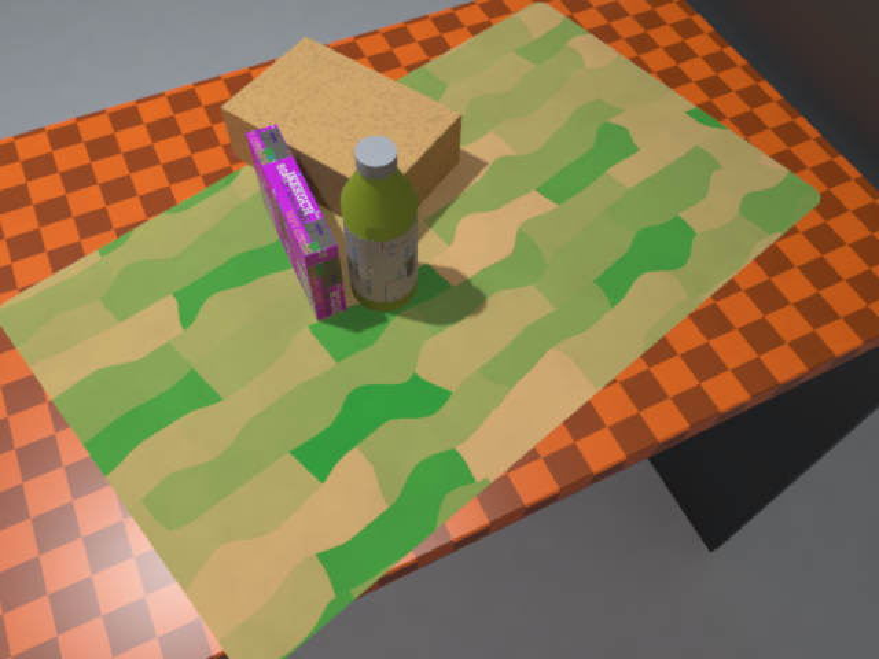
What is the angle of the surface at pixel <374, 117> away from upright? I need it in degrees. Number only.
90
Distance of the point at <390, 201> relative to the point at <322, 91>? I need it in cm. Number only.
21.4
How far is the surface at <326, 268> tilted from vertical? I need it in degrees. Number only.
0
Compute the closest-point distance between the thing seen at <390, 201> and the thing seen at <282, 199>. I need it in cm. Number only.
1.1
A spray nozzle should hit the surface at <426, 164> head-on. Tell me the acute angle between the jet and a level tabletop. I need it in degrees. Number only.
0
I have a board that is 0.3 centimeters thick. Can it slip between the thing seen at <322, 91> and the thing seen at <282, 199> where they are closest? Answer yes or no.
yes
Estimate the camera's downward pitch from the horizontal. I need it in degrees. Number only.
58
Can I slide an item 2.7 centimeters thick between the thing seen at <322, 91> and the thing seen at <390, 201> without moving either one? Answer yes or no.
no
